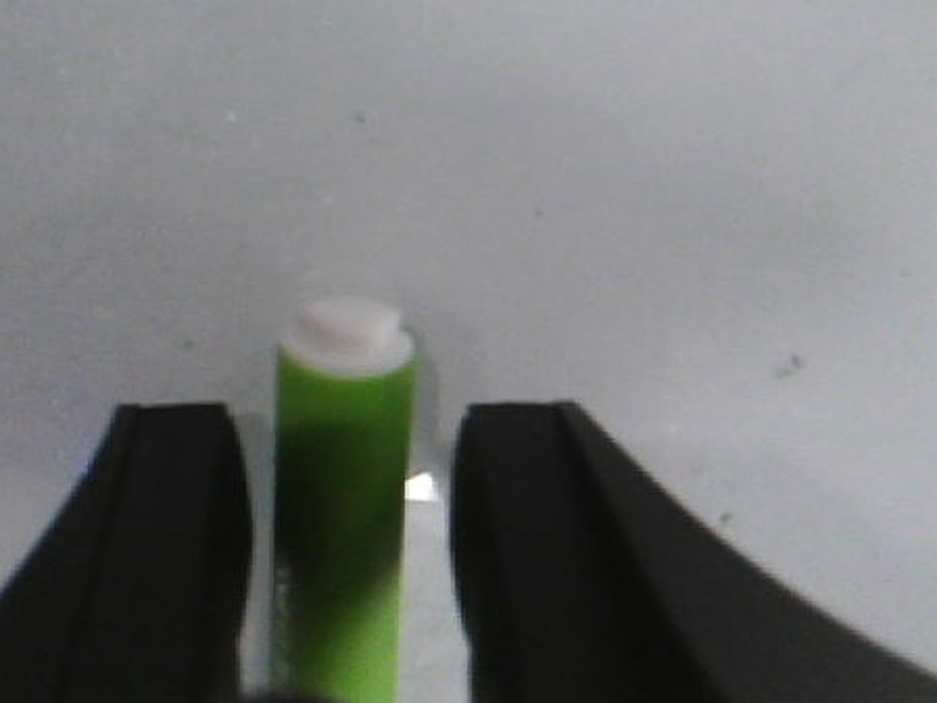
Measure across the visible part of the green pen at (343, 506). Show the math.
Actual size ~ 1.4 cm
Edge pixels: (276, 505), (403, 508)
Apparent size = sqrt((403 - 276)**2 + (508 - 505)**2) = 127 px
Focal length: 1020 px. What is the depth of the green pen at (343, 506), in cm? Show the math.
Distance from the camera = focal length * actual size / apparent size = 1020 * 1.4 / 127 = 11.2 cm
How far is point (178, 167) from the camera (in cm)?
12.0
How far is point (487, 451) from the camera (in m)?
0.103
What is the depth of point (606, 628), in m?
0.081
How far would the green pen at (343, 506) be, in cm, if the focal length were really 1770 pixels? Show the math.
Distance from the camera = focal length * actual size / apparent size = 1770 * 1.4 / 127 = 19.5 cm
